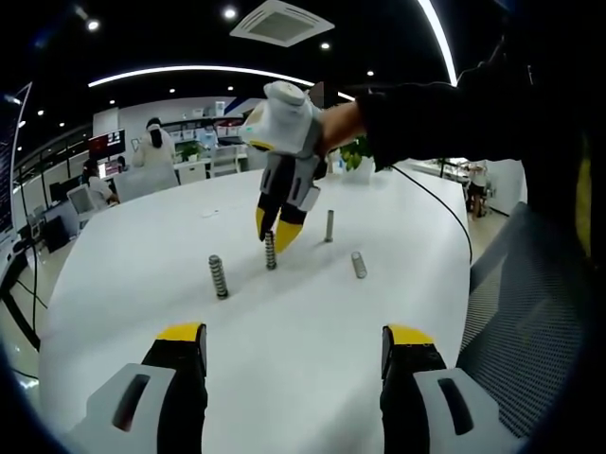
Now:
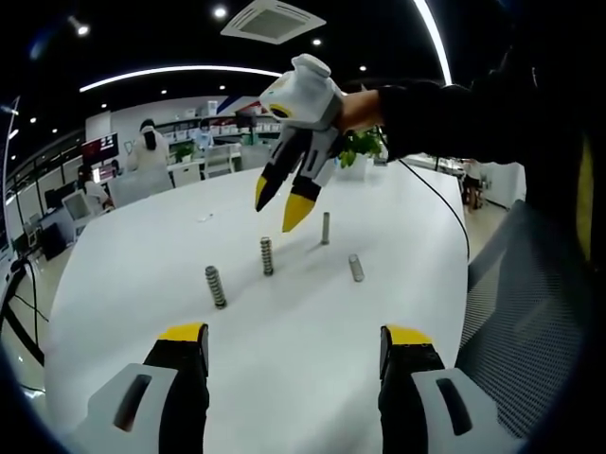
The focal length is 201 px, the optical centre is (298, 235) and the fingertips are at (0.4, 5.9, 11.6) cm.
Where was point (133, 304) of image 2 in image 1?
[135, 292]
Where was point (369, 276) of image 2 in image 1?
[372, 273]
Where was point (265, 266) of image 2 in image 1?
[268, 259]
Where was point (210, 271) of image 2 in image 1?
[214, 260]
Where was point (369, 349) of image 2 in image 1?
[370, 348]
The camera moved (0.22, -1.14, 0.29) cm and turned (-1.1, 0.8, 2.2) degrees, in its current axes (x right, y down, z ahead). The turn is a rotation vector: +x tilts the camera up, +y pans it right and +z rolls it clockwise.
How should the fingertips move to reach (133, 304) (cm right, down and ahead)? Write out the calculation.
In image 1: (135, 292)
Lens distortion: too large to triangulate
Depth ≈ 20.9 cm
Right of the camera ≈ -24.4 cm
Down from the camera ≈ 10.2 cm
Offset = (right, down, depth) − fingertips = (-24.4, 10.2, 20.9) − (0.4, 5.9, 11.6) = (-24.8, 4.3, 9.3) cm
If I closed now, would that point be between the fingertips? no
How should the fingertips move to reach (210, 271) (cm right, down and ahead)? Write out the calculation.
In image 1: (214, 260)
Lens distortion: small
With the camera's turn undone = (214, 260) rotated by (1.1, -0.8, -2.2) degrees = (212, 259)
Parallax in y = 259 − 271 = -12 px
Pixels from centre = 259 − 235 = 24 px
Depth = (focal length × move down − pixels from centre × move ahead) / parallax = (201 × (-1.14) − 24 × 0.29) / (-12) = (-229.14 − 6.96) / (-12) = -236.1 / (-12) = 19.7 cm
Right of the camera ≈ -9.4 cm
Down from the camera ≈ 3.9 cm
Offset = (right, down, depth) − fingertips = (-9.4, 3.9, 19.7) − (0.4, 5.9, 11.6) = (-9.8, -2.0, 8.1) cm
If I closed now, would that point be between the fingertips? no
